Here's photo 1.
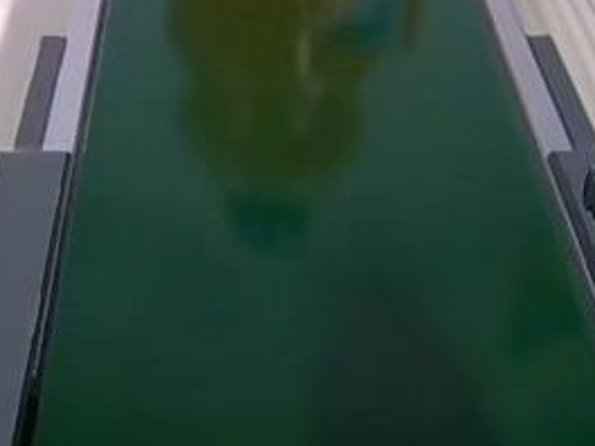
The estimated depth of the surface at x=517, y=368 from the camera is 13 centimetres.
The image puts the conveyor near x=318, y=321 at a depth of 13 centimetres.
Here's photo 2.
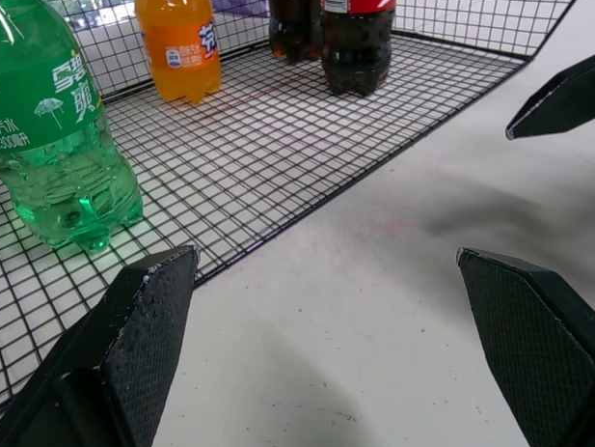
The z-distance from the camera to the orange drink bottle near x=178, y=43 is 30 centimetres.
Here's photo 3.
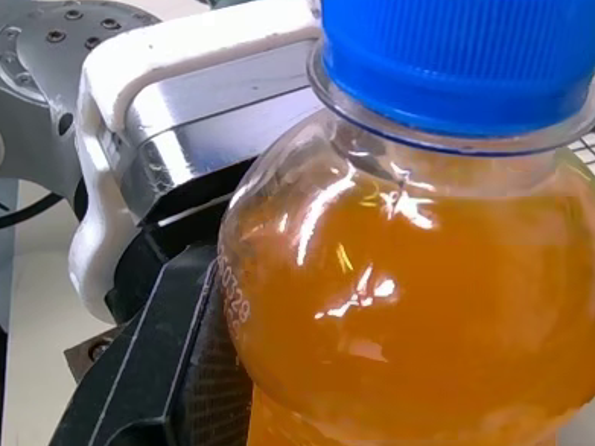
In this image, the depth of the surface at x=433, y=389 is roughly 6 centimetres.
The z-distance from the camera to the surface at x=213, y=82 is 10 centimetres.
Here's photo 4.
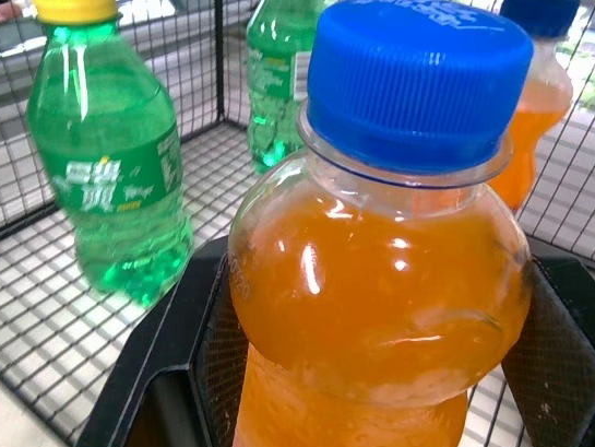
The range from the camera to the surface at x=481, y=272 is 7 centimetres.
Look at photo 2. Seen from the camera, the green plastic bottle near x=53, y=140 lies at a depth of 16 centimetres.
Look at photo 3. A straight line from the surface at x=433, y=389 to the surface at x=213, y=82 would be 6 centimetres long.
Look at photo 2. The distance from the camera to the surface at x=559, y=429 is 6 centimetres.
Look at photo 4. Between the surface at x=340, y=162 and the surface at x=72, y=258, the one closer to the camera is the surface at x=340, y=162.
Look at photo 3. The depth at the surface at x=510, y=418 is 7 centimetres.
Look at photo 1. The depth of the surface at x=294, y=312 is 13 centimetres.
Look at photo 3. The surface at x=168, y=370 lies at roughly 6 centimetres from the camera.
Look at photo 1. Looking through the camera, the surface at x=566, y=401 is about 12 centimetres away.
